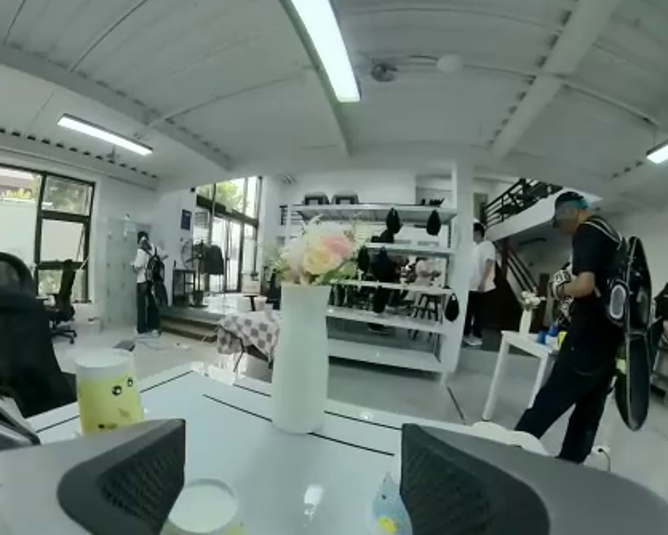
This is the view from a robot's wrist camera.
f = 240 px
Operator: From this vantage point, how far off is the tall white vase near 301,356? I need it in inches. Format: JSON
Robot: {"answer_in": 13.3}
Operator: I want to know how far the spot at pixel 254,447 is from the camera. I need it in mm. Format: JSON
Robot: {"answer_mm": 270}
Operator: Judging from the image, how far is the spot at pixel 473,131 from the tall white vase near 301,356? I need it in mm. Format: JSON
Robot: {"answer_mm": 3450}
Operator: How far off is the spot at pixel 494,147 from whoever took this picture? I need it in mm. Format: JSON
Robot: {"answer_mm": 2832}
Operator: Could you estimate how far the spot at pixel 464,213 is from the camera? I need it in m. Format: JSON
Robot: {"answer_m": 2.907}
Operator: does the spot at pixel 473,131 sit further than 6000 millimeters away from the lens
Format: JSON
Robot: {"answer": false}
